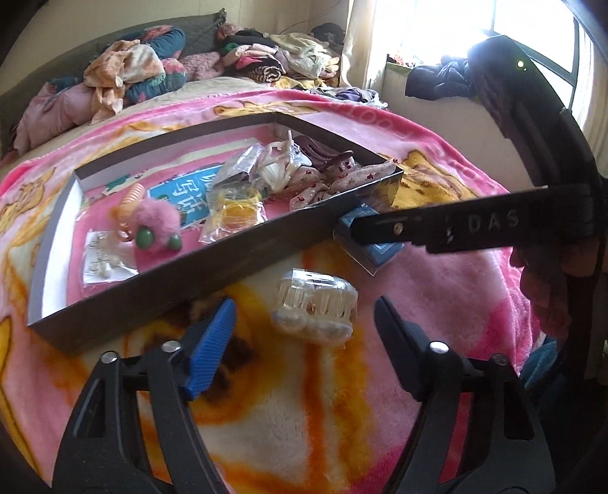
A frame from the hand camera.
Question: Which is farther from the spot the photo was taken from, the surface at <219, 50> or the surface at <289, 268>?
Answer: The surface at <219, 50>

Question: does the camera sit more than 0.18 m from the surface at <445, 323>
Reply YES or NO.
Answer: NO

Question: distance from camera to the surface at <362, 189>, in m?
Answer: 0.160 m

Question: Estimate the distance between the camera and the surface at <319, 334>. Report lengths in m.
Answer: 0.107 m

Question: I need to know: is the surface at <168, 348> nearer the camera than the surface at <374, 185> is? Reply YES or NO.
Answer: YES

